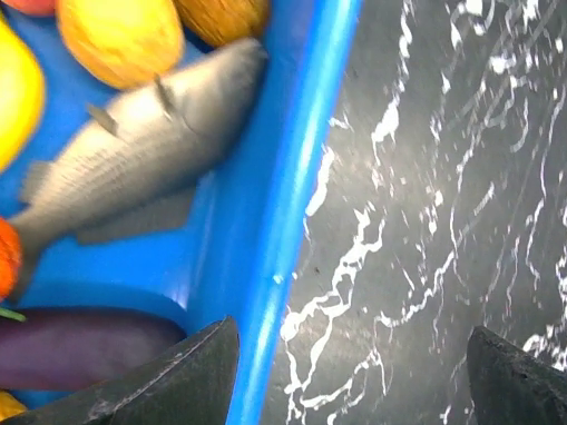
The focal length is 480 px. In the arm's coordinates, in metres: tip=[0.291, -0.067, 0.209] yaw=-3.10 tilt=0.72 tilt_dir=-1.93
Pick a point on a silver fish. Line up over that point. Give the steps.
Silver fish: at (110, 194)
Spot straight below the gripper: (263, 239)
Offset right in the image ≈ -0.089 m
Offset up in the image ≈ 0.036 m
Image right, in the arm's axes = (cos(yaw), sin(yaw)) = (cos(-3.10), sin(-3.10)) = (-0.999, -0.042)
Image up, in the arm's axes = (-sin(yaw), cos(yaw)) = (0.042, -0.999)
Move = offset right · image right + offset up · image up = -0.089 · (-0.999, -0.042) + 0.036 · (0.042, -0.999) = (0.090, -0.032) m
Goal = tip + move = (0.291, -0.067) + (0.090, -0.032) = (0.381, -0.099) m
Distance to move = √(0.090² + (-0.032)²) = 0.096 m
Lined up before the move (within 0.02 m)? 0.096 ≥ 0.02, so no
